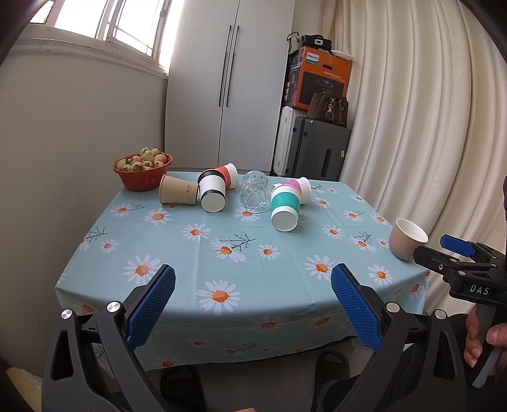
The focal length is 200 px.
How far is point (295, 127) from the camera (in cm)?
139.7
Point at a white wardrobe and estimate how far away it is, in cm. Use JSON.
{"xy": [228, 85], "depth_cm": 138.5}
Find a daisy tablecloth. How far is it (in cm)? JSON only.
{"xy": [196, 263], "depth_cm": 30.3}
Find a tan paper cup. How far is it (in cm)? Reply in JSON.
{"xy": [177, 194], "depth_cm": 41.8}
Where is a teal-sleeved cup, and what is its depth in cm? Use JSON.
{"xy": [284, 209], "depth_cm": 38.5}
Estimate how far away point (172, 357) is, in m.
0.289
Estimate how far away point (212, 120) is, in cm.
152.7
